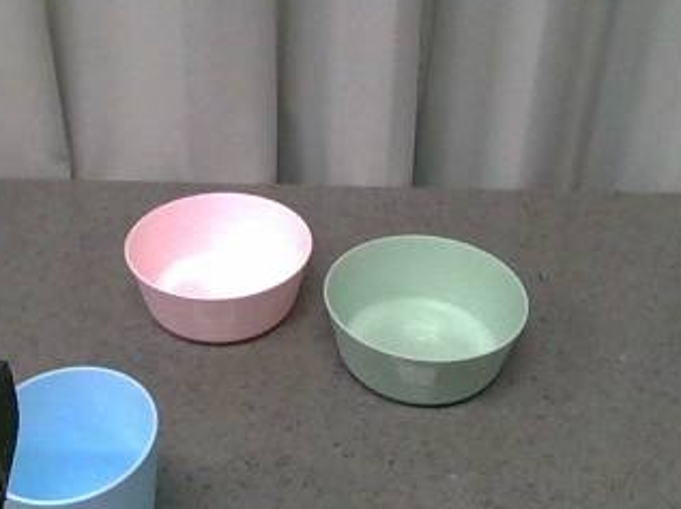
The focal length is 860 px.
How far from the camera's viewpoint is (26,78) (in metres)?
0.647

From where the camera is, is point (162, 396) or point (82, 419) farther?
point (162, 396)

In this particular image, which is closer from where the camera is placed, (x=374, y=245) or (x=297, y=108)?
(x=374, y=245)

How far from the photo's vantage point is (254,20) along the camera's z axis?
632 mm

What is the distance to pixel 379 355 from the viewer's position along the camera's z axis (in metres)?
0.481

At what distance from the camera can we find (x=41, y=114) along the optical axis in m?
0.671

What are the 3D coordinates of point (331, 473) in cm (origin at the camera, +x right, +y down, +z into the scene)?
(-0.5, 11.4, 45.7)

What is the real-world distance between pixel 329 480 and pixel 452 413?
8.6cm

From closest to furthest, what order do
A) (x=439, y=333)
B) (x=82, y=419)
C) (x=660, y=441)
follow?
(x=82, y=419)
(x=660, y=441)
(x=439, y=333)

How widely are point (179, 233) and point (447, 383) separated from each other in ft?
0.721

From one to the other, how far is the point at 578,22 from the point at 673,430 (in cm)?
32.9

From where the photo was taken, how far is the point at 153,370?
0.517 m

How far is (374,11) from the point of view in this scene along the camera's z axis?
0.629m

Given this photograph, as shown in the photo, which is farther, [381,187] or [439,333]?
[381,187]

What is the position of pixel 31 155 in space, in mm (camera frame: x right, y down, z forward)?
(-258, -82, 693)

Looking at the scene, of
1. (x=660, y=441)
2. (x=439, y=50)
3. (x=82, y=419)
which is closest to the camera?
(x=82, y=419)

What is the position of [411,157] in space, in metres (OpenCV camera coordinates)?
(0.058, -0.081, 0.714)

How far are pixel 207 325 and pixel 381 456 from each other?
0.436 feet

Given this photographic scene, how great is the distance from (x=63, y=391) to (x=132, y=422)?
0.037 meters

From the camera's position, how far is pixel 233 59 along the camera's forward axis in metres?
0.642

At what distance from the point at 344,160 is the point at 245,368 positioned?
0.250 meters

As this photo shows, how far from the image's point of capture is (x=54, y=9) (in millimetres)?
633

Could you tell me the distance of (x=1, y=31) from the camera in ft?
2.028
